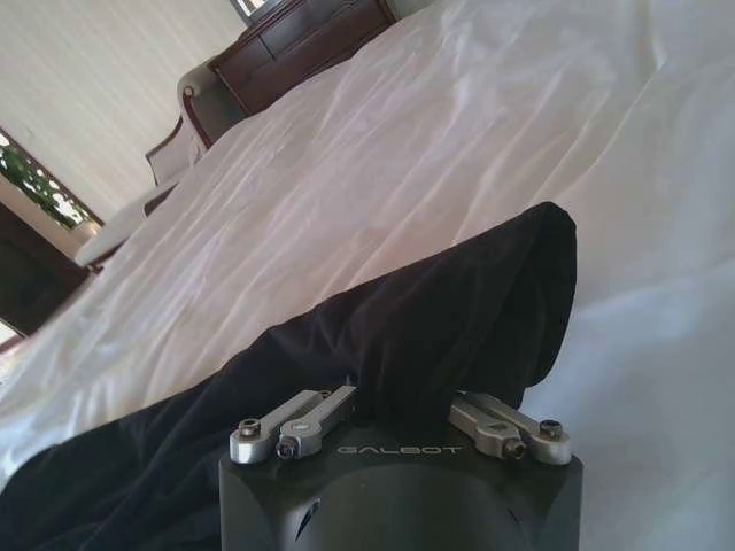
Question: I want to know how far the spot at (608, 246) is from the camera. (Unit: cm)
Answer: Roughly 25.5 cm

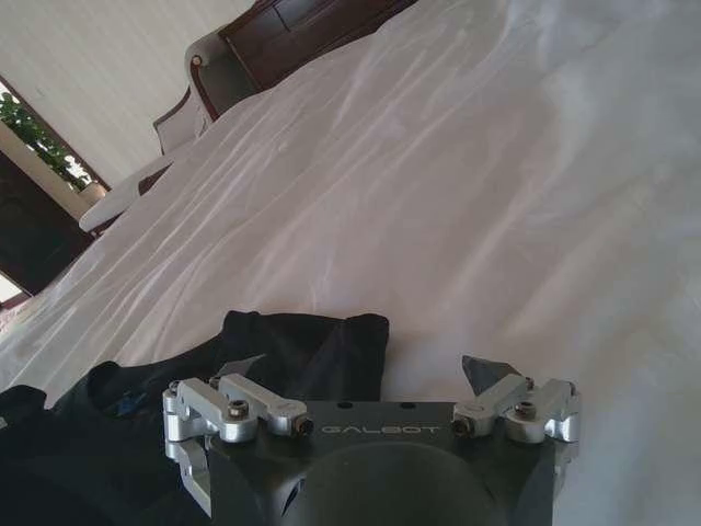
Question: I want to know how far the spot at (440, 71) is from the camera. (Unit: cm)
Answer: Roughly 55.3 cm

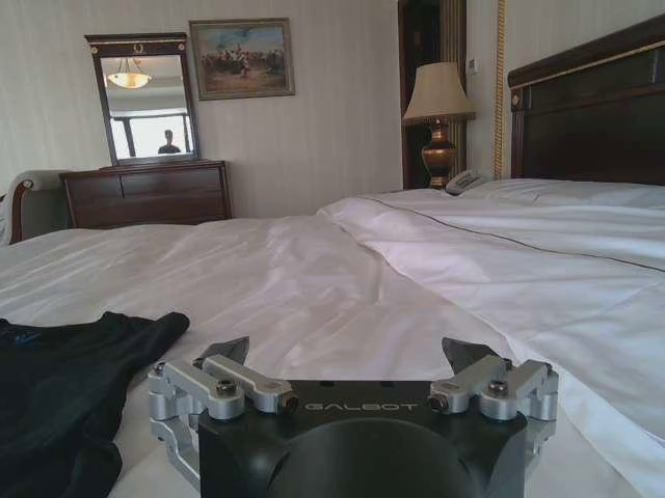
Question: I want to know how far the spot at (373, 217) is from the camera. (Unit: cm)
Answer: Roughly 113.7 cm

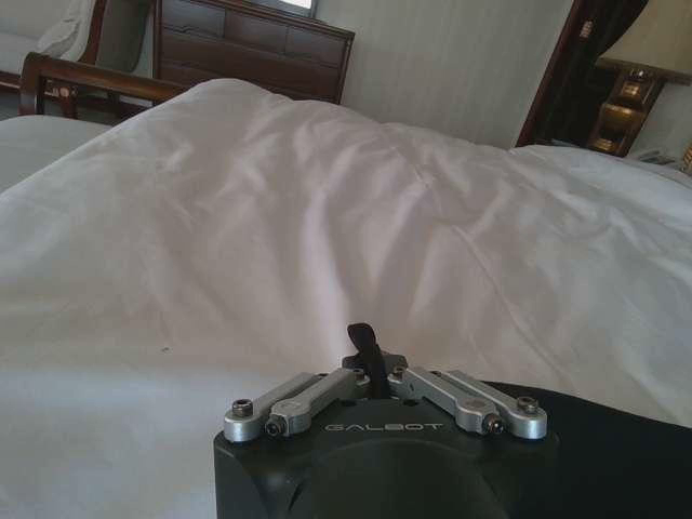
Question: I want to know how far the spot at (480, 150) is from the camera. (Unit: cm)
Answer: Roughly 127.8 cm

